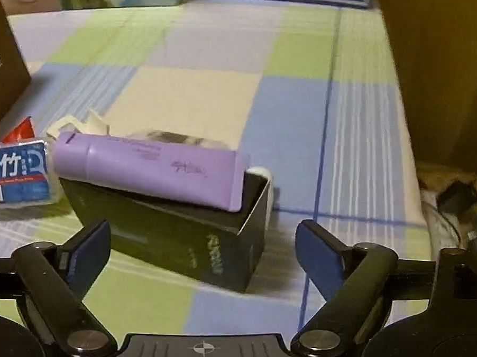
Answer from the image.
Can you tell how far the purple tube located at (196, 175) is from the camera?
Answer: 220 mm.
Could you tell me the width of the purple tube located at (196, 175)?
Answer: 31 mm.
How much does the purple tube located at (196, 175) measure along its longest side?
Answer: 112 mm.
